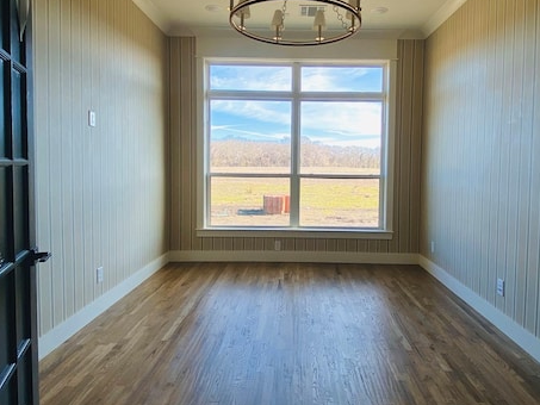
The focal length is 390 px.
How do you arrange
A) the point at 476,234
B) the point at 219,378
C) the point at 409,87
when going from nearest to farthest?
1. the point at 219,378
2. the point at 476,234
3. the point at 409,87

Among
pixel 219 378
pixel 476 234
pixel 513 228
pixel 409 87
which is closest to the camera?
pixel 219 378

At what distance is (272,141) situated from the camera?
499cm

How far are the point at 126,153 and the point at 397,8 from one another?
311 centimetres

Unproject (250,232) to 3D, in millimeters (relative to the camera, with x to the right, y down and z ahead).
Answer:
(-231, 377, 5010)

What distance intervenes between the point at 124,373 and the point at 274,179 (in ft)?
10.1

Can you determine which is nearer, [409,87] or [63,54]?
[63,54]

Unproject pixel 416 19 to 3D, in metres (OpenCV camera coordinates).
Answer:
(1.67, -2.08, 4.24)

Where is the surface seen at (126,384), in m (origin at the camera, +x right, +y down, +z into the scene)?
(-0.78, 1.00, 2.26)

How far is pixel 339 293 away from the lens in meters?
3.77

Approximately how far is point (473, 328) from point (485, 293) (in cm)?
37

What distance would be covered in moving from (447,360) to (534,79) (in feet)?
6.30

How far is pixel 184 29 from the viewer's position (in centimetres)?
471

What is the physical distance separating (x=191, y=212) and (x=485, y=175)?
11.0 ft

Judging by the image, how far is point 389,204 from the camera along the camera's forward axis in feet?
15.9

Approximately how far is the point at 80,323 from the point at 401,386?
7.46 feet

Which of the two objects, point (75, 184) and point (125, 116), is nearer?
point (75, 184)

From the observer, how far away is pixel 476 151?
3.31 m

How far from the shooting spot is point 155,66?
445 cm

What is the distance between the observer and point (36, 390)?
1672 millimetres

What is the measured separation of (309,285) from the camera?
404cm

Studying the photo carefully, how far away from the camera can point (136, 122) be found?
3974mm

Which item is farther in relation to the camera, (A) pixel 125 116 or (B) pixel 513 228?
(A) pixel 125 116
